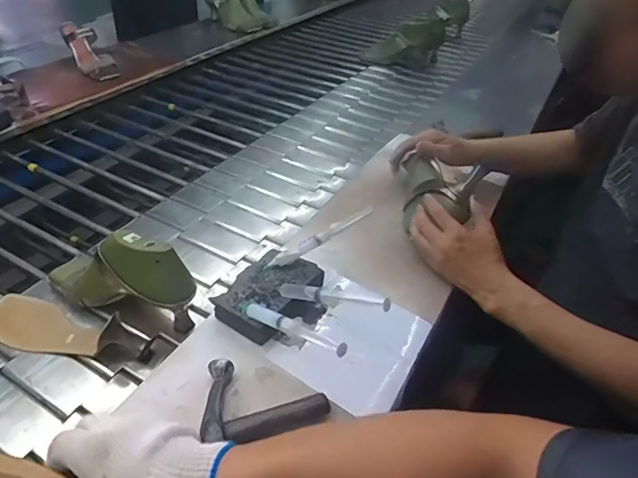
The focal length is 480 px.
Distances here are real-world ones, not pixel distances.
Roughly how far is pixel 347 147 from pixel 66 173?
2.002 feet

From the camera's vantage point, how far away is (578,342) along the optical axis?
0.591 meters

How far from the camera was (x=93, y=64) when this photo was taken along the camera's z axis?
1257 mm

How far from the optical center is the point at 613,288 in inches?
26.62

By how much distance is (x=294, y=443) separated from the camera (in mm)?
391

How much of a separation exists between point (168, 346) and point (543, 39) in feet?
6.167

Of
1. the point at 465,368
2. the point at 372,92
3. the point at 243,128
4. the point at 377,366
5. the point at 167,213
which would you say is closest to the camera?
the point at 377,366

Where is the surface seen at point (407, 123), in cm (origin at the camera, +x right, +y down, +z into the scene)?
(23.2, -30.4, 124.6)

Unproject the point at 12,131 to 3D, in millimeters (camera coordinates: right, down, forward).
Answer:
(-657, -231, 1018)

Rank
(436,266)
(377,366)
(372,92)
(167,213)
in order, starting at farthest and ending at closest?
(372,92)
(167,213)
(436,266)
(377,366)

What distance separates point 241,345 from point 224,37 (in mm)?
1458

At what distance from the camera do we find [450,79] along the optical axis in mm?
1509

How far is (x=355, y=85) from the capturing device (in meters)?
1.423

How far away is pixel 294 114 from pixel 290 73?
1.070 feet

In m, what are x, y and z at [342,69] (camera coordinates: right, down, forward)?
(0.075, -0.545, 1.524)

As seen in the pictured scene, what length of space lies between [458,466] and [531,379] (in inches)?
28.39

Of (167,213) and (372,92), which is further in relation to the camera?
(372,92)

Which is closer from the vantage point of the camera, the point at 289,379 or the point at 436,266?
the point at 289,379

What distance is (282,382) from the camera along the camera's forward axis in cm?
54.0

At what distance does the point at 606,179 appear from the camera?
29.52 inches

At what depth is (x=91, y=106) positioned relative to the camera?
46.48 inches

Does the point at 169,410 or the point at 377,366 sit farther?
the point at 377,366

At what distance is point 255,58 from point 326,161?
0.732 metres
